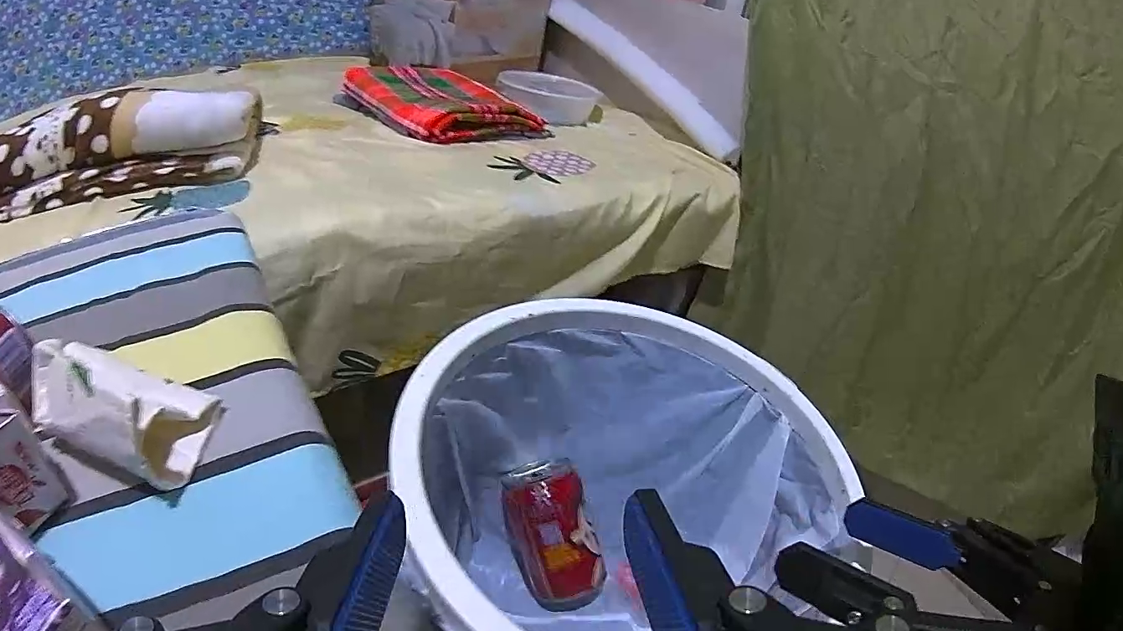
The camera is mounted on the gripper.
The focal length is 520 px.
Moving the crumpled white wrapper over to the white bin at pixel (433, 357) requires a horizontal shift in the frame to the right.
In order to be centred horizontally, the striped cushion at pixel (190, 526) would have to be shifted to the right.
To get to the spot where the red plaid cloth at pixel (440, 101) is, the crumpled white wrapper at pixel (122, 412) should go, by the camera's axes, 0.3 cm right, 45.9 cm up and 63.4 cm forward.
